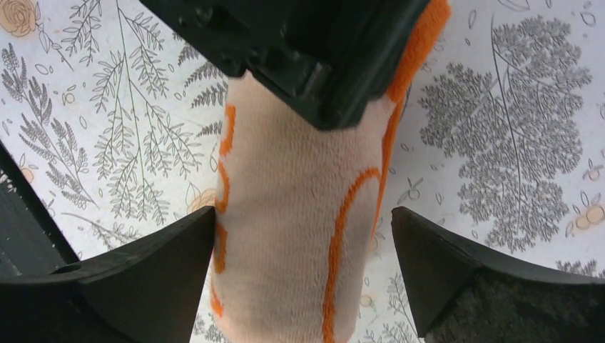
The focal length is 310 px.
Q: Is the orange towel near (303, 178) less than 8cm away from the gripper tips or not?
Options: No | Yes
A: Yes
